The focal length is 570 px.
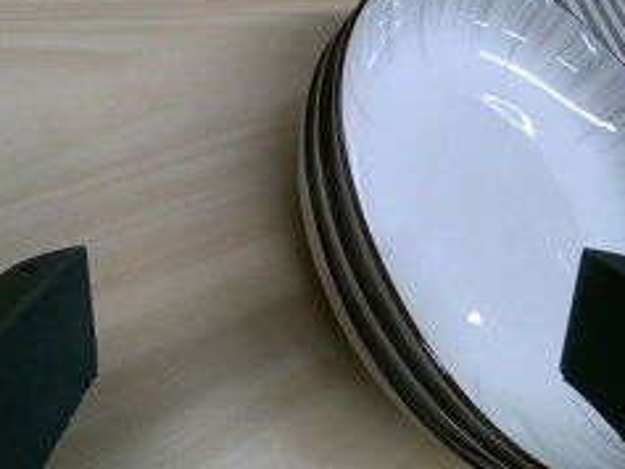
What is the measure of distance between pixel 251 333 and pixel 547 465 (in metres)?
0.08

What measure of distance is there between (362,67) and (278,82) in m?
0.03

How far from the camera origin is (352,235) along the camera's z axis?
0.14 m

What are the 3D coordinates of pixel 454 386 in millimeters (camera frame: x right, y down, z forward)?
(34, 36, 137)

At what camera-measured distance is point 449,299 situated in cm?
19.8

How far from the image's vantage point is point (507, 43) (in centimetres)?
23.9

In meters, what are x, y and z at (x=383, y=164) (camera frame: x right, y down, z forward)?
(0.025, -0.024, 0.201)

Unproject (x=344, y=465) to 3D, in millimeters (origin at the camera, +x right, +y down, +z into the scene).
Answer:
(9, 68, 168)

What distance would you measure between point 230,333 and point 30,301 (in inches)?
3.76

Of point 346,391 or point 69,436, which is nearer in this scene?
point 69,436

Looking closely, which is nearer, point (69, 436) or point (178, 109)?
point (69, 436)

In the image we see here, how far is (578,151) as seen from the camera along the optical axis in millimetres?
253

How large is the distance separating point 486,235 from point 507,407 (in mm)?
67

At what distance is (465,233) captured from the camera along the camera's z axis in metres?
0.22

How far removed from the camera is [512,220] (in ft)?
0.76

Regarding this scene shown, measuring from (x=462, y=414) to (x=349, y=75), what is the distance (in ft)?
0.36

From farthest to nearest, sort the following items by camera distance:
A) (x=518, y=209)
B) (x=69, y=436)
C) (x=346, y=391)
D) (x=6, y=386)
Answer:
(x=518, y=209)
(x=346, y=391)
(x=69, y=436)
(x=6, y=386)

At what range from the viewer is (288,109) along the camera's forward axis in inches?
8.02

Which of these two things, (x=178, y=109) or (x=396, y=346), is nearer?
(x=396, y=346)

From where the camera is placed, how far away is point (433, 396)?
141mm

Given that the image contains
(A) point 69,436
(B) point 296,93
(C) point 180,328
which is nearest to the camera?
(A) point 69,436

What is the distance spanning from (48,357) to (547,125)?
0.756ft

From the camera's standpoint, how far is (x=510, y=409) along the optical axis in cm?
18.1
